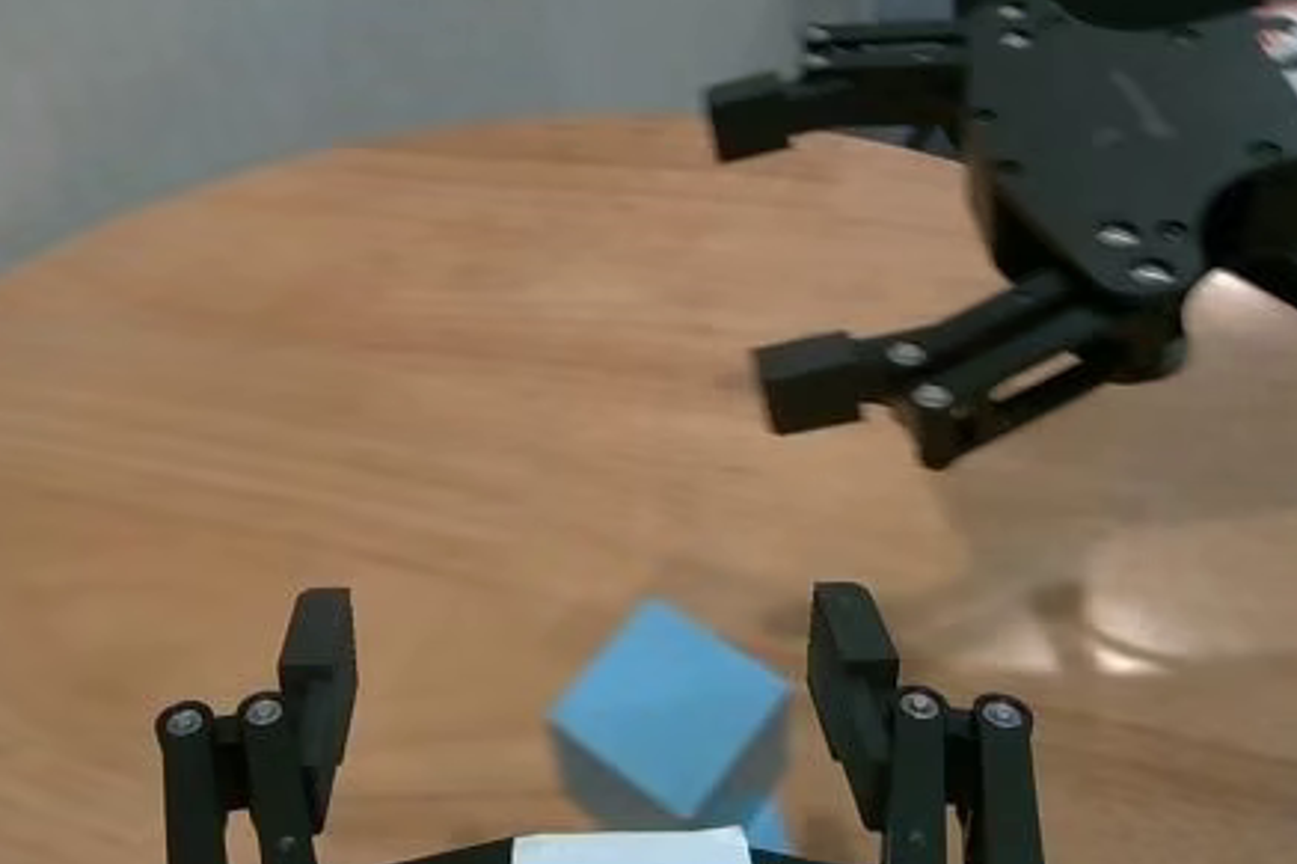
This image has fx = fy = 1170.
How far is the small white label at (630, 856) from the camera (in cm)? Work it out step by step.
Real size ≈ 2.3 cm
Endpoints: (514, 856), (749, 856)
Size in the image = 749 - 514 = 235 px
Distance = focal length * real size / size in the image = 1170 * 2.3 / 235 = 11.5 cm
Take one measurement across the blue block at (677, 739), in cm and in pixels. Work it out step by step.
Real size ≈ 4.0 cm
Endpoints: (588, 665), (759, 807)
Size in the image = sqrt((759 - 588)^2 + (807 - 665)^2) = 222 px
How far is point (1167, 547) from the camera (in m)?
0.300
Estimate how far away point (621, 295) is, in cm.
40.3
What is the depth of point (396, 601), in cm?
32.4
